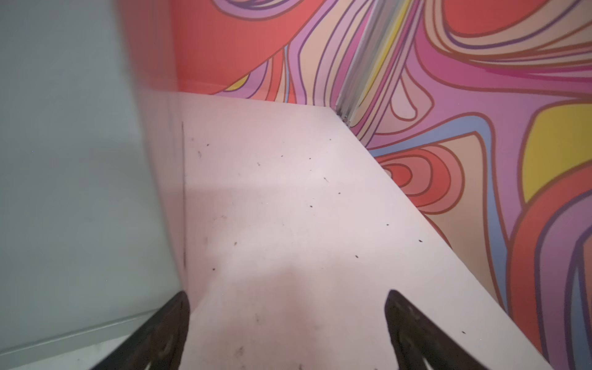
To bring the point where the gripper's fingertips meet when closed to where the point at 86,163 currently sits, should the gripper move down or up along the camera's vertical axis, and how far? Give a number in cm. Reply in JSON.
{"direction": "up", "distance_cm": 5.5}

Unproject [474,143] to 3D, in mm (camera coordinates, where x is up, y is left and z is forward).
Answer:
(51, -253, 274)

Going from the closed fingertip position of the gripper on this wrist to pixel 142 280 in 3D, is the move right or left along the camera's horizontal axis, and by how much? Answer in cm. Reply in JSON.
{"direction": "left", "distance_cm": 6.5}

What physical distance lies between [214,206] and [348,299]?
147 mm

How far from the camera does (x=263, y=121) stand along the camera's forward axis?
35.0 centimetres

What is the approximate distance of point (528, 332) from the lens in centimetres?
23.6

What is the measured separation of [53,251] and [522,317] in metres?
0.41

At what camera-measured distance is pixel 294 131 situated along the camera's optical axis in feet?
1.15

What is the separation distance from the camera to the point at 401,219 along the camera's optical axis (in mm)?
260

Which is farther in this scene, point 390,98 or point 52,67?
point 390,98

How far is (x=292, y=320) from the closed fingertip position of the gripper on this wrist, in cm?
7.7

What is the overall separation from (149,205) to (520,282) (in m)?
0.38

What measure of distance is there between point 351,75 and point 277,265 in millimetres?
427

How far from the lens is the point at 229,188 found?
231 millimetres

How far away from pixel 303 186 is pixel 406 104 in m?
0.26

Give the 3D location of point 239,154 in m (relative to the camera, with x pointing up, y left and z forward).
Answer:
(0.037, 0.060, 0.276)

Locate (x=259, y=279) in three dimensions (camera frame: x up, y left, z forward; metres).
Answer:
(-0.074, 0.020, 0.171)

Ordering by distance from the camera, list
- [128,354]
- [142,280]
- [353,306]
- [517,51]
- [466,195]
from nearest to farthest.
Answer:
[128,354] → [142,280] → [353,306] → [517,51] → [466,195]

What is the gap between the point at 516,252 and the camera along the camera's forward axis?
24.2 cm

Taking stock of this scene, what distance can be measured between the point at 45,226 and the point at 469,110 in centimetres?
40.0

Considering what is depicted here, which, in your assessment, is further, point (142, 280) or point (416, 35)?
point (416, 35)

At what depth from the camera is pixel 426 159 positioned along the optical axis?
33.7 cm

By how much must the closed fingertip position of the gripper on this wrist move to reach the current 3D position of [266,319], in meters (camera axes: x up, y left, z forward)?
(-0.043, 0.011, 0.058)

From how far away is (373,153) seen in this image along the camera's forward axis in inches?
17.57

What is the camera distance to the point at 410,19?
354 millimetres

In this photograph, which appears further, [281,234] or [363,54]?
[363,54]

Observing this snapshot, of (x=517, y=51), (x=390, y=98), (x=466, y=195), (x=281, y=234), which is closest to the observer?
(x=281, y=234)
